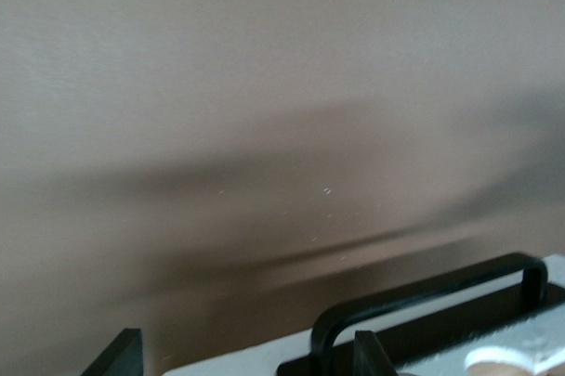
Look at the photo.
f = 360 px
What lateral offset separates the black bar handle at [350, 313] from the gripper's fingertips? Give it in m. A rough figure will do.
Right 0.06m.
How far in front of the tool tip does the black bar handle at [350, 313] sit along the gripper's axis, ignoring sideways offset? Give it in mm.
44mm.
